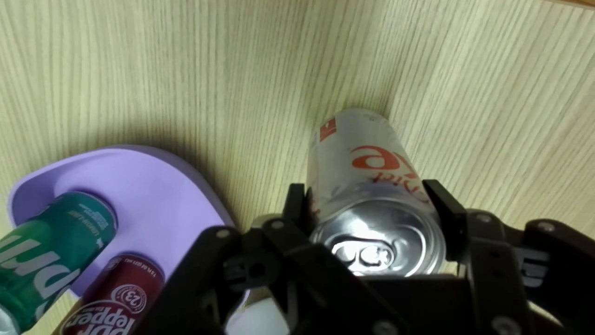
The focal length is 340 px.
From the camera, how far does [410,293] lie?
0.09 meters

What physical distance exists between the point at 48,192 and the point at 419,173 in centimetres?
30.8

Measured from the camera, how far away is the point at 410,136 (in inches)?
9.37

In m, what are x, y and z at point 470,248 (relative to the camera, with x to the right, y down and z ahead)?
(0.047, 0.024, 0.094)

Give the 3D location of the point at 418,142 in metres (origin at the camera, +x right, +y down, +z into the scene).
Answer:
(0.083, -0.015, 0.240)

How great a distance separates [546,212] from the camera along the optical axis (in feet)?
0.84

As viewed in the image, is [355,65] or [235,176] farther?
[235,176]

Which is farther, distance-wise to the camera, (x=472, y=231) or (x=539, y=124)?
(x=539, y=124)

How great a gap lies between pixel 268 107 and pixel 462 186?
15.4 centimetres

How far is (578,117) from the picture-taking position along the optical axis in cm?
21.9

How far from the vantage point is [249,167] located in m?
0.27

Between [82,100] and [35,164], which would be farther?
[35,164]

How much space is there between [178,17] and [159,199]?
0.15 metres

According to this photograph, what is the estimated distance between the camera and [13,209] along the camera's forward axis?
275 millimetres

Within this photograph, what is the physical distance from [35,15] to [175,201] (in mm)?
160

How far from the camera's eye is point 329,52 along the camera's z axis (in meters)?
0.22

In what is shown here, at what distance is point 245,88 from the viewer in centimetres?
23.4

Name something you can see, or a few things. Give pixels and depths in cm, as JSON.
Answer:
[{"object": "green can", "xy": [51, 260], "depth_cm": 23.5}, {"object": "silver can", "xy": [372, 186], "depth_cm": 13.3}, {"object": "purple tray", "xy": [153, 186], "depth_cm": 28.1}, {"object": "bench", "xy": [223, 70], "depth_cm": 22.9}]
